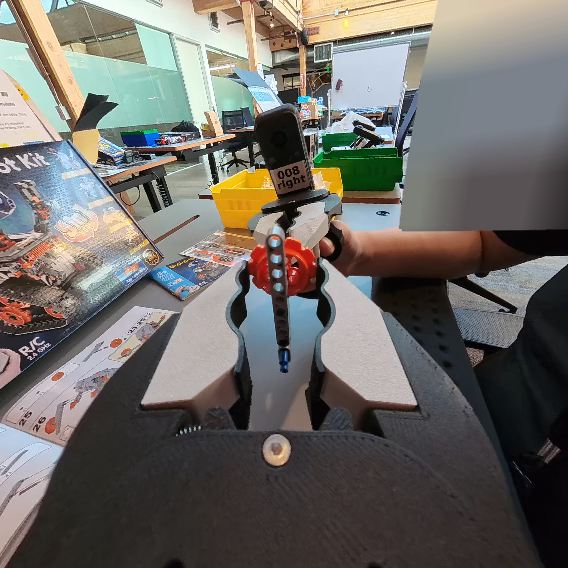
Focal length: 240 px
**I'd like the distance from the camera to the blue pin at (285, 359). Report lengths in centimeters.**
13.2 cm

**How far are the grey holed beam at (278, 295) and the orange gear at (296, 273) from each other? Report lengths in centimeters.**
2.3 cm

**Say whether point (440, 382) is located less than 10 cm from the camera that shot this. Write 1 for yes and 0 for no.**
1

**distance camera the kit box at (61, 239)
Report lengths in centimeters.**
32.4 cm

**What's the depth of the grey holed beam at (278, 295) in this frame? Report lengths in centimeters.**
11.1 cm

